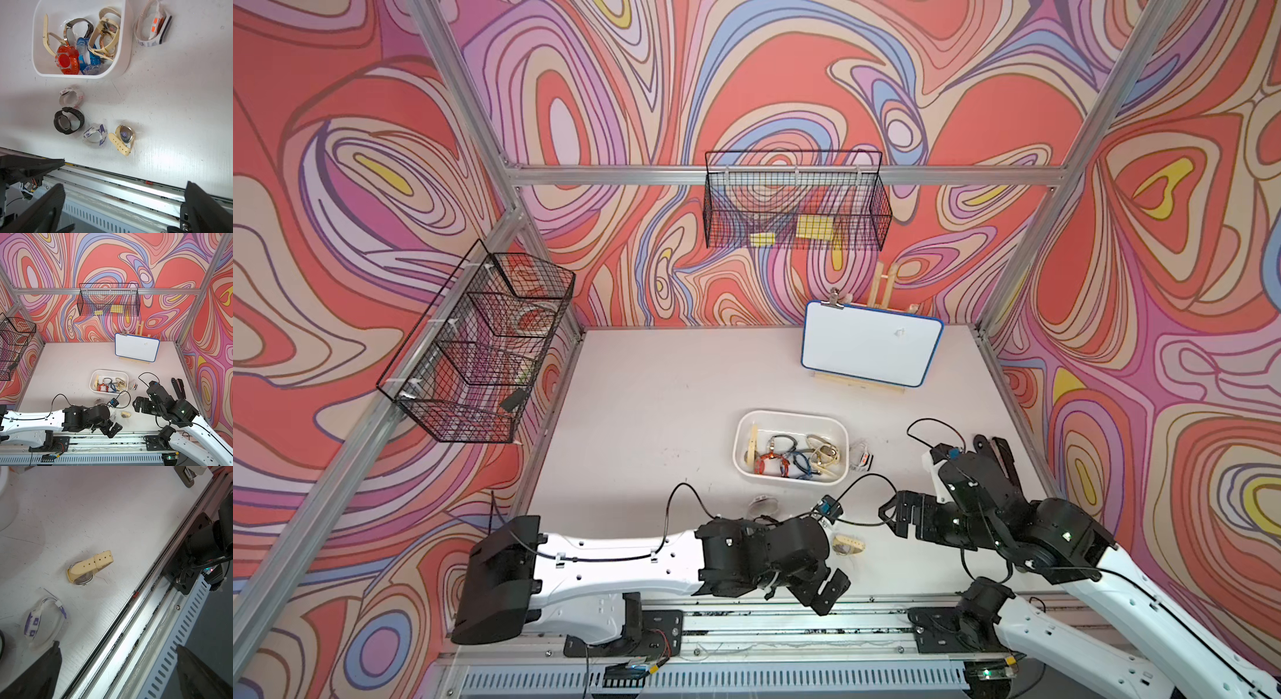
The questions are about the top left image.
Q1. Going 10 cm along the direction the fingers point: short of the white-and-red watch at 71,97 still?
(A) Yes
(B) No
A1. A

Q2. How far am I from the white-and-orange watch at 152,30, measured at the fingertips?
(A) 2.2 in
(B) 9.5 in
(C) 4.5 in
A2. B

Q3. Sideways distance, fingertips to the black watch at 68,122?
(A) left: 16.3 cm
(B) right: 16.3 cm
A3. A

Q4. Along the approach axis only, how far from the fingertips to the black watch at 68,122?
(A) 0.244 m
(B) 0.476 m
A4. A

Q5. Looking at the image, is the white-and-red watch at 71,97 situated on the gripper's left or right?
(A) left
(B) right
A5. A

